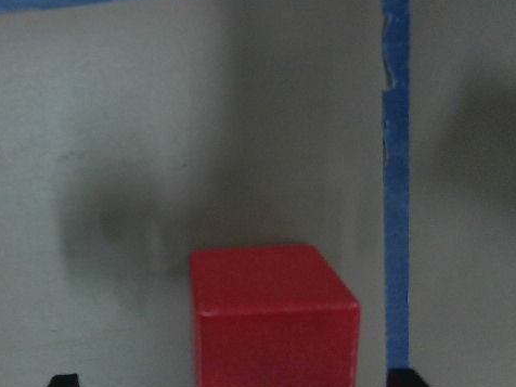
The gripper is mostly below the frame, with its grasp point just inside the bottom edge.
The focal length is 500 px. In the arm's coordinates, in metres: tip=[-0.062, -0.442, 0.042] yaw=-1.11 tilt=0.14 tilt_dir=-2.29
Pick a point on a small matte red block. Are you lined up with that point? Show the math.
Small matte red block: pixel (278, 317)
Spot straight below the gripper: (229, 382)
Gap right in the picture ≈ 0.014 m
Gap up in the picture ≈ 0.026 m
Picture right, in the arm's axes = (cos(yaw), sin(yaw)) = (cos(-1.11), sin(-1.11)) = (0.445, -0.896)
Picture up, in the arm's axes = (-sin(yaw), cos(yaw)) = (0.896, 0.445)
Move = gap right * picture right + gap up * picture up = 0.014 * (0.445, -0.896) + 0.026 * (0.896, 0.445) = (0.030, -0.001) m
New position = tip + move = (-0.062, -0.442) + (0.030, -0.001) = (-0.032, -0.443) m
Distance to move = sqrt(0.030^2 + (-0.001)^2) = 0.030 m
Lined up (within 0.02 m)? 0.030 >= 0.02, so no
